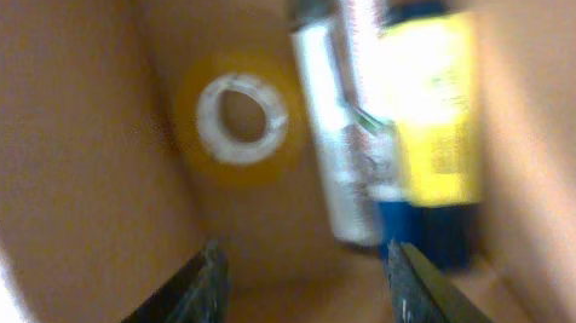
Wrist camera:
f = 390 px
- Along the tool's pointing axis, how far past the tip is the yellow tape roll @ (x=237, y=162)?
A) 7.4cm
B) 26.5cm
C) 14.0cm
D) 50.1cm
- A)
- Align with the yellow tape roll @ (x=237, y=162): left or right?
A) left
B) right
- A)
